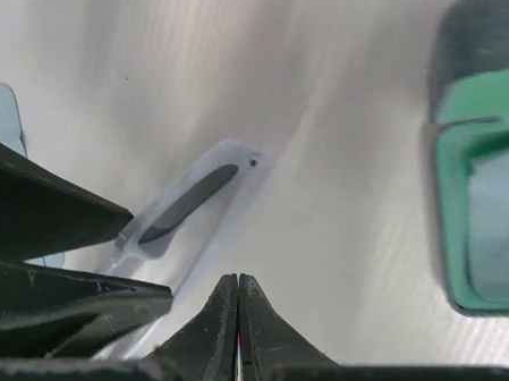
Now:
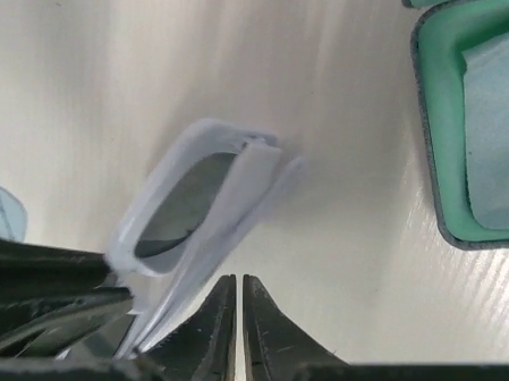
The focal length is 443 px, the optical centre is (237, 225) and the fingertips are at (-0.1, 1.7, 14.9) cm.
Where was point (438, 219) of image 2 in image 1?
[445, 288]
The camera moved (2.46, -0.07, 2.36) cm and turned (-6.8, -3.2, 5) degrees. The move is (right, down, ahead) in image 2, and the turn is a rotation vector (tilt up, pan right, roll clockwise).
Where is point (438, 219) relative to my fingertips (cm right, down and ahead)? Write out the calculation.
Match in image 1: (445, 288)
Lens distortion: small
Corrected for the turn = (445, 288) rotated by (6.8, 3.2, -5) degrees = (477, 216)
Disparity in x = 477 - 438 = 39 px
Pixels from centre = 477 - 237 = 240 px
Depth = (focal length * move right - pixels from centre * move ahead) / disparity = (443 * 2.46 - 240 * 2.36) / 39 = (1089.78 - 566.4) / 39 = 523.38 / 39 = 13.4 cm
Right of the camera = (x - centre x) * depth / focal length = (438 - 237) * 13.4 / 443 = 6.1 cm
Down from the camera = (y - centre y) * depth / focal length = (219 - 225) * 13.4 / 443 = -0.2 cm
From the fingertips = (right, down, depth) - fingertips = (6.1, -0.2, 13.4) - (-0.1, 1.7, 14.9) = (6.2, -1.9, -1.5) cm
Between the fingers? no
